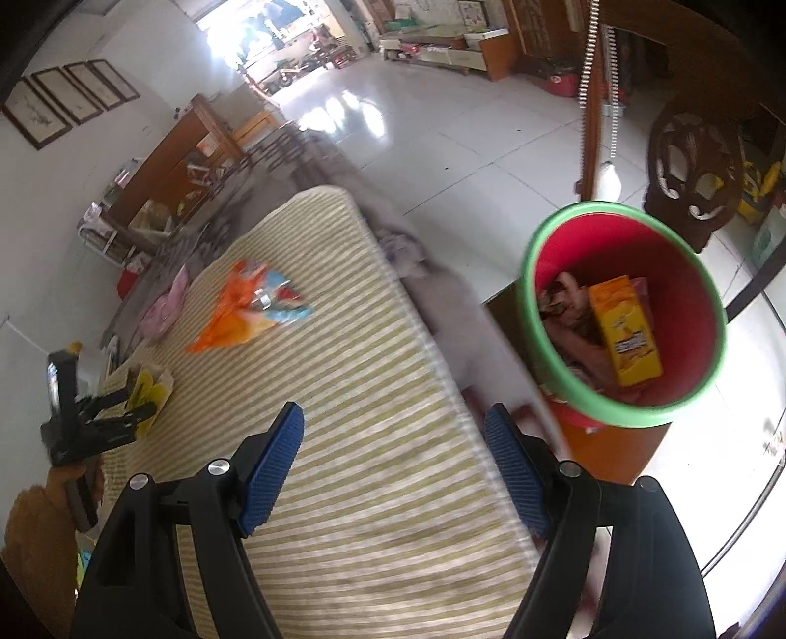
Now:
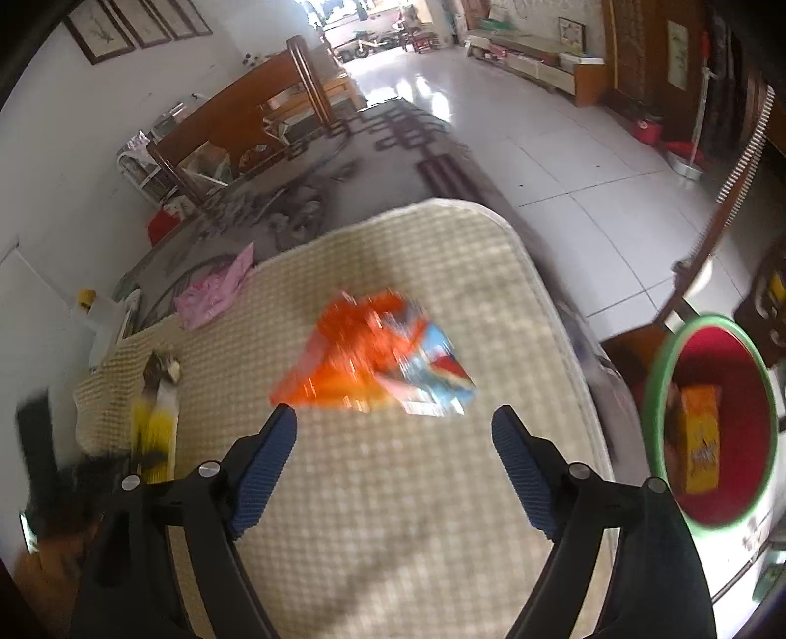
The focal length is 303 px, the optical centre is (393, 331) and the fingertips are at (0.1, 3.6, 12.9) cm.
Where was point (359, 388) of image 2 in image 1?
[236, 326]
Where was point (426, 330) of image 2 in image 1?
[265, 274]
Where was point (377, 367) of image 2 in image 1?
[237, 307]
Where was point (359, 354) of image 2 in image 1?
[228, 302]
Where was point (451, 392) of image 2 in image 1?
[292, 312]
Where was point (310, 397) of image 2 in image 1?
[209, 343]
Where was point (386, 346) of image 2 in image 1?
[239, 290]
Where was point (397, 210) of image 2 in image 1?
[275, 211]
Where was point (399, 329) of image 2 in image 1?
[245, 276]
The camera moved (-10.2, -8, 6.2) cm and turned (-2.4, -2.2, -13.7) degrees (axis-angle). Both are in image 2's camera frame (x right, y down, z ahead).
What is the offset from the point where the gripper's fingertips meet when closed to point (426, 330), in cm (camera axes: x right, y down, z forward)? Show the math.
Same point in image 1: (265, 274)
Lens distortion: too large to triangulate
Estimated depth ≈ 17.3 cm
Right of the camera = (x − centre x) × depth / focal length = (426 − 393) × 17.3 / 303 = 1.9 cm
Down from the camera = (y − centre y) × depth / focal length = (330 − 331) × 17.3 / 303 = -0.1 cm
Offset = (right, down, depth) − fingertips = (1.9, -0.1, 17.3) − (0.1, 3.6, 12.9) = (1.8, -3.7, 4.4) cm
If I closed now, would that point be between the fingertips? no
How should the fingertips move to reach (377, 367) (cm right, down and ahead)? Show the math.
Same point in image 1: (237, 307)
Lens distortion: too large to triangulate
Estimated depth ≈ 16.9 cm
Right of the camera = (x − centre x) × depth / focal length = (377 − 393) × 16.9 / 303 = -0.9 cm
Down from the camera = (y − centre y) × depth / focal length = (367 − 331) × 16.9 / 303 = 2.0 cm
Offset = (right, down, depth) − fingertips = (-0.9, 2.0, 16.9) − (0.1, 3.6, 12.9) = (-1.0, -1.6, 4.0) cm
If I closed now, would that point be between the fingertips? no
